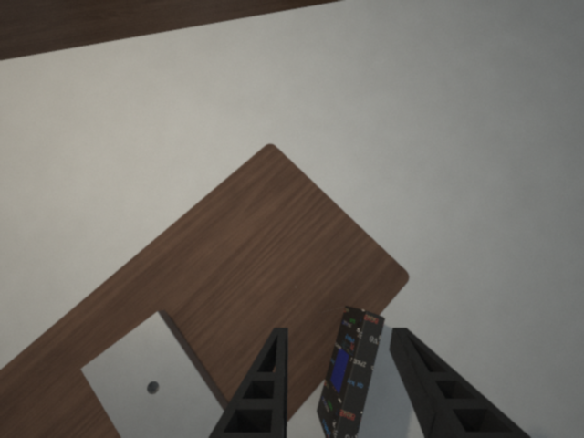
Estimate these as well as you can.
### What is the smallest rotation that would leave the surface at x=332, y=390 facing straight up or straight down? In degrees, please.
Around 90°

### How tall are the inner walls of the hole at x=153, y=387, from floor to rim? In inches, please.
Around 0.4 inches

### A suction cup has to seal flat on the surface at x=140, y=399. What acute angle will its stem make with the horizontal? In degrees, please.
Around 90°

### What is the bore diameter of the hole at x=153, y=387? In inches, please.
Around 0.4 inches

